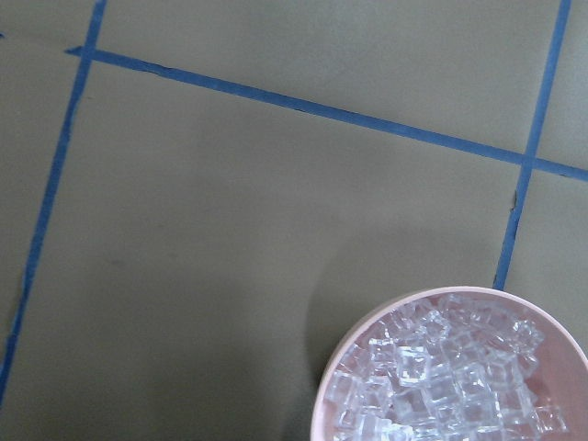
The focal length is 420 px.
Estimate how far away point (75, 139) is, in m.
0.371
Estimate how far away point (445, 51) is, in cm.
38.5
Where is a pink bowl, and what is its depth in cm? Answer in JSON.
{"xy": [560, 378], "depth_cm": 31.6}
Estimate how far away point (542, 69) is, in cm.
38.9
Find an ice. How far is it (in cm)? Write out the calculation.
Location: (413, 360)
Edge pixels: (412, 346), (412, 384)
Size in pixels = 384 - 346 = 38 px
Physical size ≈ 2.7 cm
Distance from the camera = focal length × physical size / size in pixels = 420 × 2.7 / 38 = 29.8 cm
